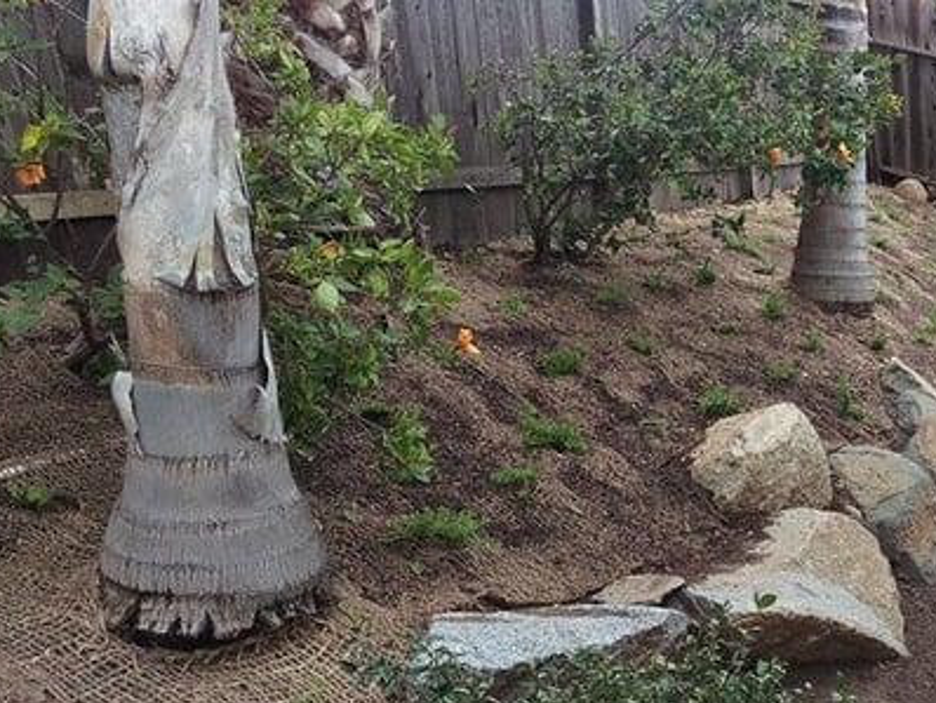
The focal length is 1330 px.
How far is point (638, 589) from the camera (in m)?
4.43
